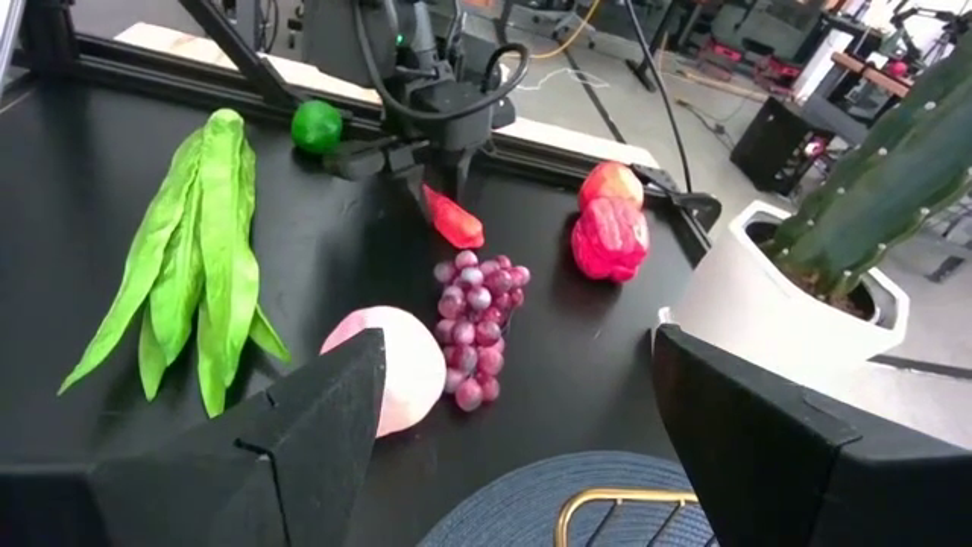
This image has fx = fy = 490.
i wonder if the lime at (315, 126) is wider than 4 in No
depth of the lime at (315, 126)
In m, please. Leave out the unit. 0.494
